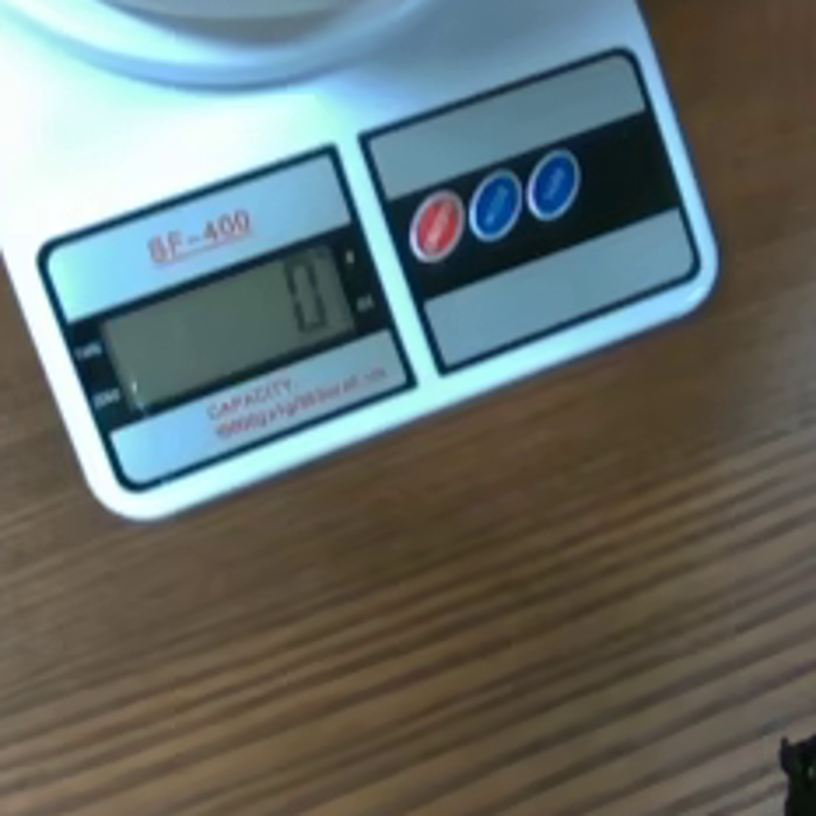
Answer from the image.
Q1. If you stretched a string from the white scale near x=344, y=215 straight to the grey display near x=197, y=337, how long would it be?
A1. 4.1 cm.

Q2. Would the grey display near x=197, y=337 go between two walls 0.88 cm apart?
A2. No.

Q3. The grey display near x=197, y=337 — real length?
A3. 5.1 cm.

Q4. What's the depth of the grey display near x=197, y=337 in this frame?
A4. 23.9 cm.

